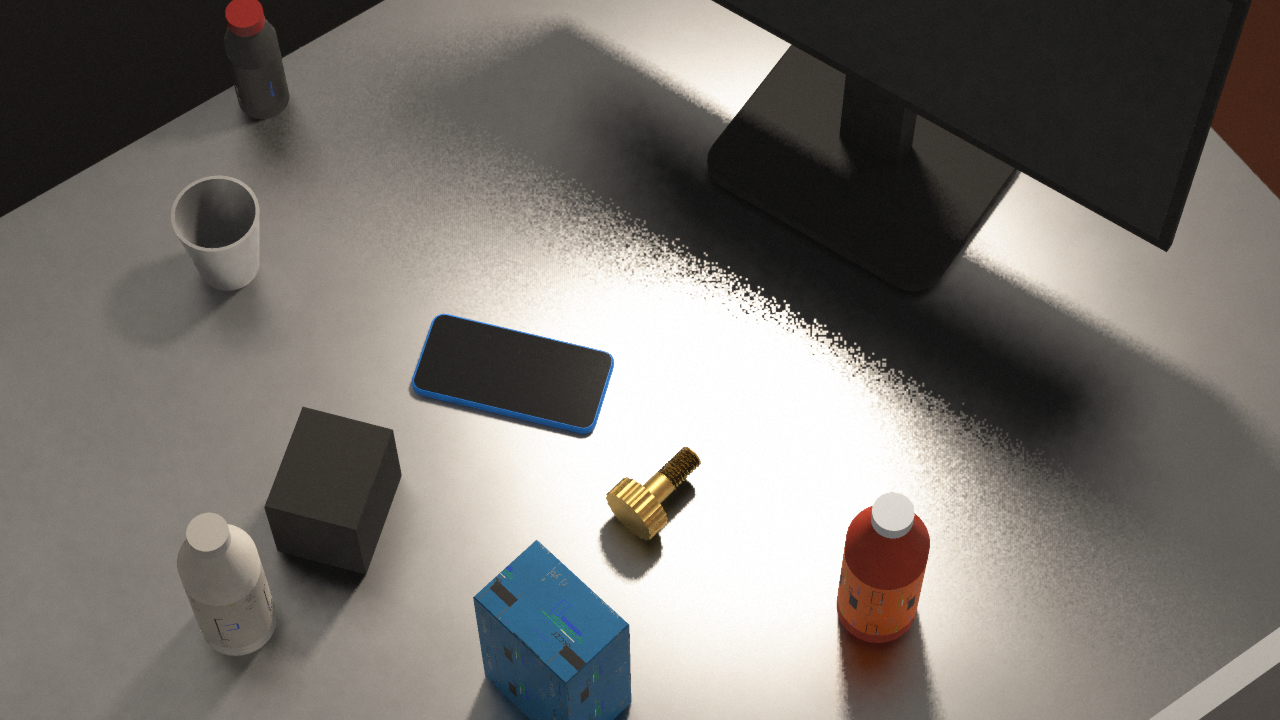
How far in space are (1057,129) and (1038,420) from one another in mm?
244

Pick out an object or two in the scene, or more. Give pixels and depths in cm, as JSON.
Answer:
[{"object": "bottle", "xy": [226, 586], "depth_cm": 197.5}, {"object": "cup", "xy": [219, 230], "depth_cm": 223.1}]

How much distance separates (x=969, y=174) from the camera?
7.415ft

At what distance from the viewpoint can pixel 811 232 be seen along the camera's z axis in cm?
223.7

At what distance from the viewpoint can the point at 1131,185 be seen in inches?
81.06

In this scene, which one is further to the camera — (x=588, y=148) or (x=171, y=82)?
(x=171, y=82)

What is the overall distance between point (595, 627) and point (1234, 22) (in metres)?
0.598

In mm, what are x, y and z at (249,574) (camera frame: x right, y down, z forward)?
(-280, 154, 1984)

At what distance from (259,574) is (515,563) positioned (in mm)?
197

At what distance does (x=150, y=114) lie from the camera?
2581mm

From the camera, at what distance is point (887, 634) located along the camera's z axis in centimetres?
206.7

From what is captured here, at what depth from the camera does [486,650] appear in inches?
79.15

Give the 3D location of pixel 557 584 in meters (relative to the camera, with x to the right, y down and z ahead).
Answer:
(-0.058, 0.157, 1.938)

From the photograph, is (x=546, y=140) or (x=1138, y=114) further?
(x=546, y=140)

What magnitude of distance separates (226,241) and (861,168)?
0.521 meters

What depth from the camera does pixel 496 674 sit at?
2.037 metres

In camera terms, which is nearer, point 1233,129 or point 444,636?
point 444,636

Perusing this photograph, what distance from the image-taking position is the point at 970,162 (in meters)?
2.265
